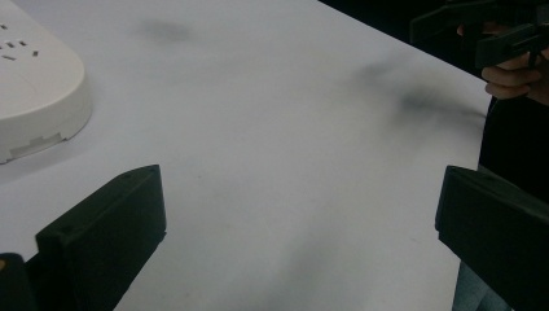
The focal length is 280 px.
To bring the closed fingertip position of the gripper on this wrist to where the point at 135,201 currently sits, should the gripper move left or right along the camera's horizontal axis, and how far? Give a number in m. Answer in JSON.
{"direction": "left", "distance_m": 0.045}

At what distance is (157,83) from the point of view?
244 millimetres

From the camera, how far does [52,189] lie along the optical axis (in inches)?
6.03

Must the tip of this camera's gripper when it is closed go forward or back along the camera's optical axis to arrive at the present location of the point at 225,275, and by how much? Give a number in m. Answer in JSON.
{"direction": "forward", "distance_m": 0.032}

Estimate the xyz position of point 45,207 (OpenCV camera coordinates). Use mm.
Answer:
(-119, 27, 145)

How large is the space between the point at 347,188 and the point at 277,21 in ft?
1.029

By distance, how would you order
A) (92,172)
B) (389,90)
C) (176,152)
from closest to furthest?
(92,172) → (176,152) → (389,90)

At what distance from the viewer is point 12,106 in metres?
0.144

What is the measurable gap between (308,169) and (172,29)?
9.23 inches

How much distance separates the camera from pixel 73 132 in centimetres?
17.7

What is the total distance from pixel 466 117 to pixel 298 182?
0.291 meters

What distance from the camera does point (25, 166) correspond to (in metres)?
0.158

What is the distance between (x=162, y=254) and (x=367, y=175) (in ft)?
0.538

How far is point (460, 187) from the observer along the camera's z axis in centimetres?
7.8

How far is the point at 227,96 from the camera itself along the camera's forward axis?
258mm

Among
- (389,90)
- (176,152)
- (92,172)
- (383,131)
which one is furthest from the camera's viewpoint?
(389,90)

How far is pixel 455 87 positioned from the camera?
426 millimetres

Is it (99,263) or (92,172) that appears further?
(92,172)

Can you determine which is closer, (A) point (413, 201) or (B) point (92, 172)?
(B) point (92, 172)

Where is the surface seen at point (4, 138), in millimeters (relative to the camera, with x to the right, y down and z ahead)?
(-138, -9, 143)

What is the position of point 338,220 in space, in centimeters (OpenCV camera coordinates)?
(4.3, 4.4, 19.0)

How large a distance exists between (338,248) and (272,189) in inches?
2.25

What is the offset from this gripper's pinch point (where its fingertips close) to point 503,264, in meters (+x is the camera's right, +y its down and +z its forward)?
(0.045, 0.019, -0.047)

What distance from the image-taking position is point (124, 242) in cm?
6.8

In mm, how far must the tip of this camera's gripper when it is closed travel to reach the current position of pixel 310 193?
91

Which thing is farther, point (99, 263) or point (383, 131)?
point (383, 131)

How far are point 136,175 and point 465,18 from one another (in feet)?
1.139
